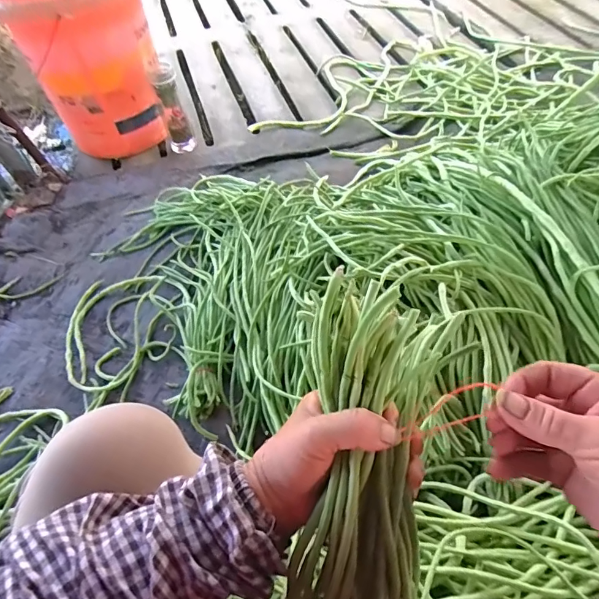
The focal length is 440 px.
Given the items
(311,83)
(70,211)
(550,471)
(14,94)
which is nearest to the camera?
(550,471)

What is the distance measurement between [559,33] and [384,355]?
148.5cm

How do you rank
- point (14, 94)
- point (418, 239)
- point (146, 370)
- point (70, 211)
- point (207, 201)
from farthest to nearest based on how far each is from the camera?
point (14, 94)
point (70, 211)
point (207, 201)
point (146, 370)
point (418, 239)

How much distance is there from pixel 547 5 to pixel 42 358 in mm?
1754

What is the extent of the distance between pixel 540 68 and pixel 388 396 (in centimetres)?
126.6

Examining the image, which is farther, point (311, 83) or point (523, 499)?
point (311, 83)

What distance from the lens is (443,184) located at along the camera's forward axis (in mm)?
755

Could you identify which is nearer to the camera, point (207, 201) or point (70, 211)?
point (207, 201)

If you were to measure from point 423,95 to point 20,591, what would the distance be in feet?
4.08

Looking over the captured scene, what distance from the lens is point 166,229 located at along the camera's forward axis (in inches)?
35.99

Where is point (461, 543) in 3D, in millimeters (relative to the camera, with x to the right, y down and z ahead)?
(174, 263, 462)

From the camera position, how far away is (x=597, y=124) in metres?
0.72

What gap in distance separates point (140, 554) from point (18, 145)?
115.0 cm

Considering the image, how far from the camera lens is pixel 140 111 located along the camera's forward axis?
108.3cm

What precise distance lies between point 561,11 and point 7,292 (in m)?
1.74

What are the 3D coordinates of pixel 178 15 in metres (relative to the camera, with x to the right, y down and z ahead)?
(-0.450, -1.049, 1.670)

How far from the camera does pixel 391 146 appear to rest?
1042mm

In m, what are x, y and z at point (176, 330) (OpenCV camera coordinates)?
(-0.217, 0.057, 0.767)

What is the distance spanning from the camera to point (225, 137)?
1.15 metres

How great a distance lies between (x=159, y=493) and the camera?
27.7cm

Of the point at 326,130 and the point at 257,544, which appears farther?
the point at 326,130

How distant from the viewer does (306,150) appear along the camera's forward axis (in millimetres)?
1080

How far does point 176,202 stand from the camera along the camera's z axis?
95.2 cm
